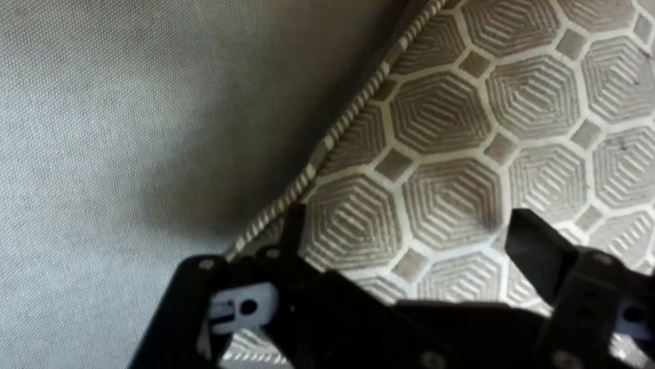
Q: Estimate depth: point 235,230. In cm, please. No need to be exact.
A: 23 centimeters
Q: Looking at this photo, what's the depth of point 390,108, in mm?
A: 170 millimeters
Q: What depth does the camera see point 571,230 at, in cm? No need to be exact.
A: 18 centimeters
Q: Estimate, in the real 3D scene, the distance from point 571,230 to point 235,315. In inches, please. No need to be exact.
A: 6 inches
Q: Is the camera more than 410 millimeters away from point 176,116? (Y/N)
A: N
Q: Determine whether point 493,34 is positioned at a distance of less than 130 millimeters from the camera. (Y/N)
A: N
